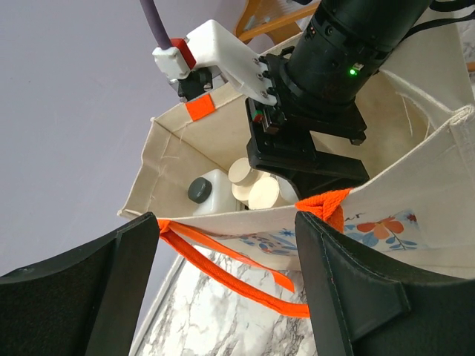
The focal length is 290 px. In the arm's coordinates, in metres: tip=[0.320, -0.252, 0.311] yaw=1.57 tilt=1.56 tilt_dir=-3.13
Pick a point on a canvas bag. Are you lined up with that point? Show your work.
Canvas bag: at (411, 168)
Spot straight below the gripper: (411, 320)
Offset right in the image: about 0.081 m
Offset up in the image: about 0.025 m
Image right, in the arm's axes = (cos(yaw), sin(yaw)) = (cos(1.57), sin(1.57)) = (0.001, 1.000)
Image up, in the arm's axes = (-sin(yaw), cos(yaw)) = (-1.000, 0.001)
Move = offset right * image right + offset up * image up = 0.081 * (0.001, 1.000) + 0.025 * (-1.000, 0.001) = (-0.025, 0.081) m
Goal = tip + move = (0.320, -0.252) + (-0.025, 0.081) = (0.295, -0.171) m
Length of the move = sqrt((-0.025)^2 + 0.081^2) = 0.085 m
Lined up (within 0.02 m)? 0.085 >= 0.02, so no
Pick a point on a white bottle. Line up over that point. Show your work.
White bottle: at (210, 190)
Spot straight below the gripper: (411, 320)
Offset right in the image: about -0.153 m
Offset up in the image: about 0.163 m
Image right, in the arm's axes = (cos(yaw), sin(yaw)) = (cos(1.57), sin(1.57)) = (0.001, 1.000)
Image up, in the arm's axes = (-sin(yaw), cos(yaw)) = (-1.000, 0.001)
Move = offset right * image right + offset up * image up = -0.153 * (0.001, 1.000) + 0.163 * (-1.000, 0.001) = (-0.163, -0.153) m
Goal = tip + move = (0.320, -0.252) + (-0.163, -0.153) = (0.157, -0.405) m
Length of the move = sqrt((-0.163)^2 + (-0.153)^2) = 0.224 m
Lined up to begin with (within 0.02 m)? 0.224 >= 0.02, so no
